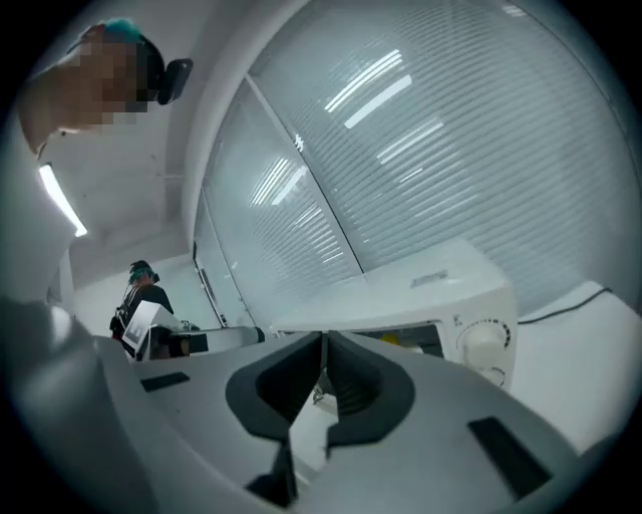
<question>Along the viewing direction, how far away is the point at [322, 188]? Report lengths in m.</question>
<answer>About 0.474 m</answer>
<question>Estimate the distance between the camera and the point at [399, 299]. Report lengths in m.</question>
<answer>About 0.163 m</answer>
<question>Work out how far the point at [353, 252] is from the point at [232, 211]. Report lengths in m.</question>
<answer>About 0.865 m</answer>
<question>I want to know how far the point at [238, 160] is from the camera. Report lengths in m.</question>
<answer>About 0.737 m</answer>
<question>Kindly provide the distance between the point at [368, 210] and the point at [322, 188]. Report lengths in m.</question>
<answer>About 0.173 m</answer>
